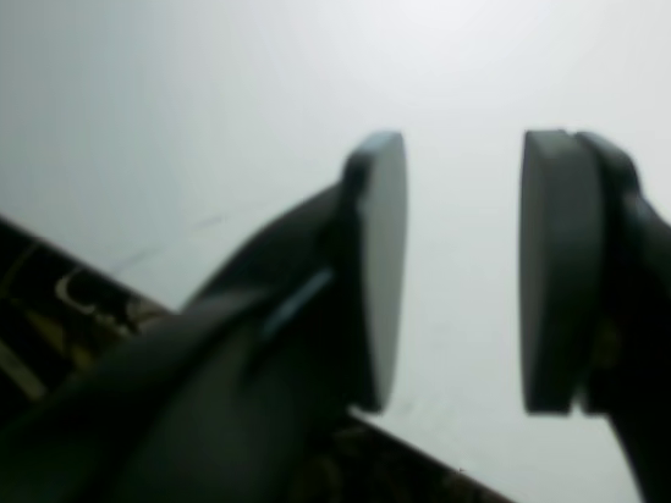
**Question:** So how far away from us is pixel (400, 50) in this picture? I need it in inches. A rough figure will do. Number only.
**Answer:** 8

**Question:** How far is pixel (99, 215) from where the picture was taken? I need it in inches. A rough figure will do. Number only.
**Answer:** 7

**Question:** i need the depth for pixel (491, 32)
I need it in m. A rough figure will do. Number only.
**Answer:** 0.20

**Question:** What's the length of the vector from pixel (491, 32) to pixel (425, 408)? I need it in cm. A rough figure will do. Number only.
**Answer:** 12

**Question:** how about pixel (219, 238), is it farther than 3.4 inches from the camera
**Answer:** yes

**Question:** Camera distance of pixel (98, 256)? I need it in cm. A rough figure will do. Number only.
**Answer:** 19

